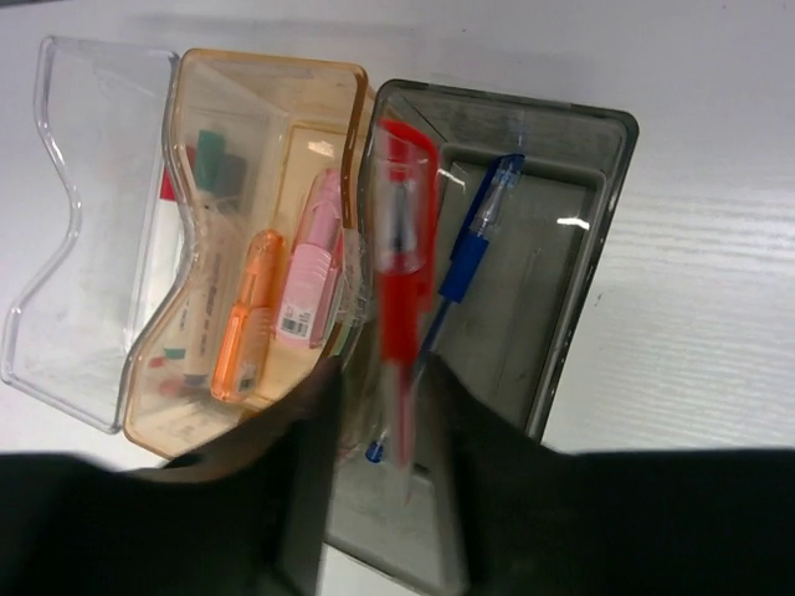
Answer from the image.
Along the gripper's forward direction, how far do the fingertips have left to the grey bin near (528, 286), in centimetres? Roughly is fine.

5 centimetres.

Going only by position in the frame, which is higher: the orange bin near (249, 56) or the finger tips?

The orange bin near (249, 56).

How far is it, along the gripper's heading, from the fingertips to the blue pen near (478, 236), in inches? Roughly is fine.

3 inches.

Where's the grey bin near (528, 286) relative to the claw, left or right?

Right.

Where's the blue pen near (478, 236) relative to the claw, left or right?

Right.

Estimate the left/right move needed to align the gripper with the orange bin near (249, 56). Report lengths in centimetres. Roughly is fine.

Left: 5 centimetres.

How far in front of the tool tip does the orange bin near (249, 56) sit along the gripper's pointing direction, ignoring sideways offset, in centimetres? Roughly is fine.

10 centimetres.

